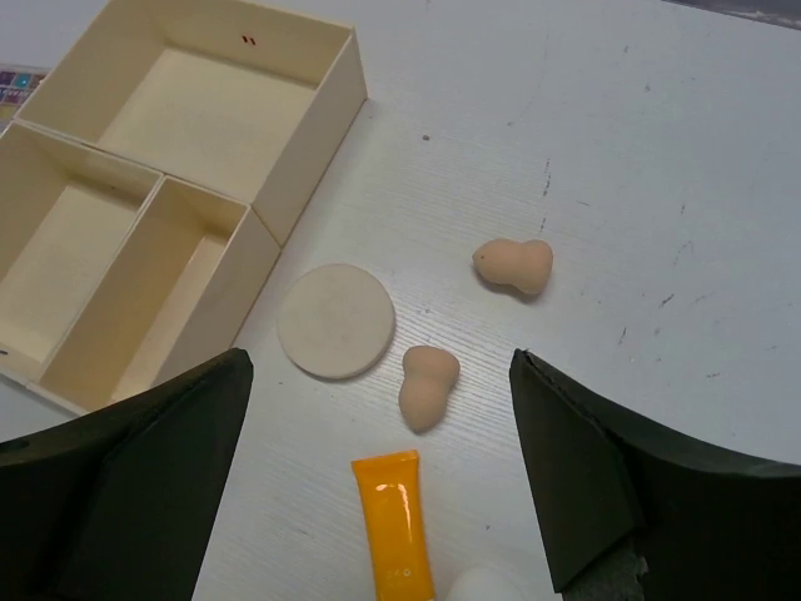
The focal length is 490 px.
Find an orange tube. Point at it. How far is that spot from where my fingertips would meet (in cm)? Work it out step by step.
Where the fingertips would meet: pixel (380, 362), depth: about 14.9 cm
Orange tube: pixel (388, 478), depth: about 32.8 cm
Ahead = object depth - fingertip depth = 32.8 - 14.9 = 17.9 cm
Right of the fingertips: about -0.2 cm
Down from the fingertips: about 9.8 cm
Total distance = sqrt(ahead^2 + right^2 + down^2) = sqrt(17.9^2 + (-0.2)^2 + 9.8^2) = 20.4 cm
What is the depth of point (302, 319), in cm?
37.1
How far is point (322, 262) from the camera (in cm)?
39.5
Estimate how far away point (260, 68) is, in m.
0.463
